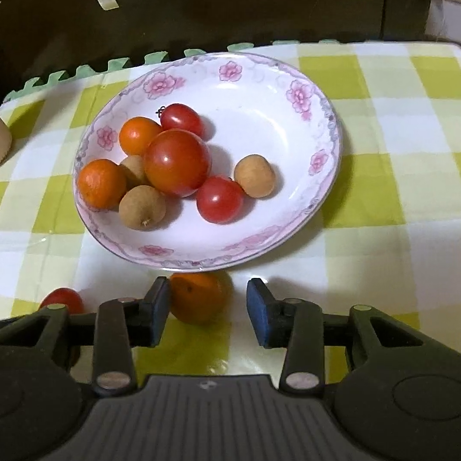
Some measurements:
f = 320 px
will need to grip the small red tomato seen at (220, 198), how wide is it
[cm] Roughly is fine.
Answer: Just about 3 centimetres.
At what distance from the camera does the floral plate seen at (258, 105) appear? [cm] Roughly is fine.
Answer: Roughly 24 centimetres.
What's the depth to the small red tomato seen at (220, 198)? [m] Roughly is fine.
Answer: That's 0.19 metres.
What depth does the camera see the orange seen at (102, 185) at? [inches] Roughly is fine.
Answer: 8 inches from the camera.
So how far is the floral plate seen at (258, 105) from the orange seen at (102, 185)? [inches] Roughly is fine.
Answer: Best guess: 5 inches.
